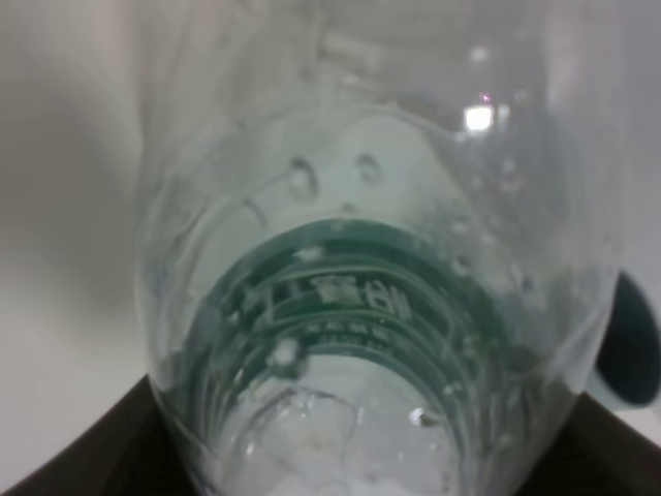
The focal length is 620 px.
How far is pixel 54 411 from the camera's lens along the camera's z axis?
22.7 cm

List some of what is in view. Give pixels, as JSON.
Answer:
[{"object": "teal-green cup", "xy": [633, 346]}, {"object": "drink", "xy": [360, 257]}]

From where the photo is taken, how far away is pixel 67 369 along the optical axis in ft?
0.764

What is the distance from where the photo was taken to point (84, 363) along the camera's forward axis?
0.236 metres
